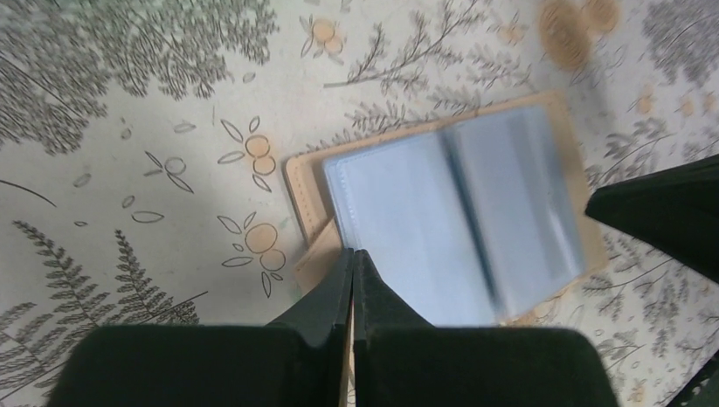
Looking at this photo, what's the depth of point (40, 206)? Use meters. 0.124
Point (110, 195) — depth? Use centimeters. 13.2
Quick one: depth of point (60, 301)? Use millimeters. 123
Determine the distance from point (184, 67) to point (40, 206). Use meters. 0.069
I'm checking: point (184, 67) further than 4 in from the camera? Yes
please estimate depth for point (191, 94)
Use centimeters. 14.5
